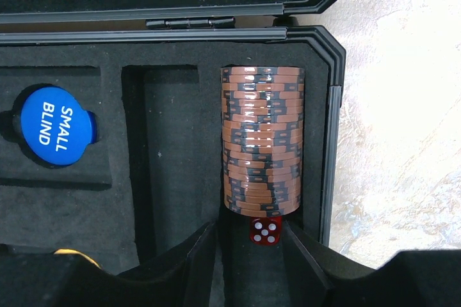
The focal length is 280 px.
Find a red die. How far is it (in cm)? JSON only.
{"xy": [265, 226], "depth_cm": 15.3}
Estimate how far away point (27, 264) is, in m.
0.03
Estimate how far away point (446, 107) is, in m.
0.17
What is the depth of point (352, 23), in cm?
16.8
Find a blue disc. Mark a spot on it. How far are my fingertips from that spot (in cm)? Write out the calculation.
Where the fingertips would meet: pixel (248, 225), depth: about 14.6 cm
Blue disc: pixel (58, 124), depth: about 17.0 cm
Ahead = object depth - fingertip depth = 17.0 - 14.6 = 2.4 cm
Right of the fingertips: about -11.7 cm
Down from the fingertips: about -5.6 cm
Total distance = sqrt(ahead^2 + right^2 + down^2) = sqrt(2.4^2 + (-11.7)^2 + (-5.6)^2) = 13.2 cm
